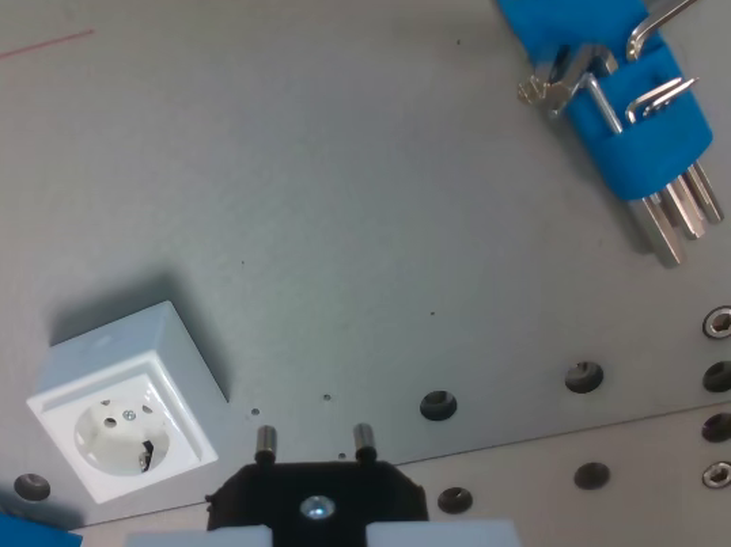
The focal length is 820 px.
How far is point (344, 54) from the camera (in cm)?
32.2
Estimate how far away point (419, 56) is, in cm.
32.2
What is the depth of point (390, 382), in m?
0.393
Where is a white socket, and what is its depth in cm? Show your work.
Position in the image: (125, 401)
Endpoints: (50, 436), (209, 373)
Size in pixels = sqrt((209 - 50)**2 + (436 - 373)**2) = 171 px
Physical size ~ 7.5 cm
Depth = focal length * physical size / size in pixels = 820 * 7.5 / 171 = 36.0 cm
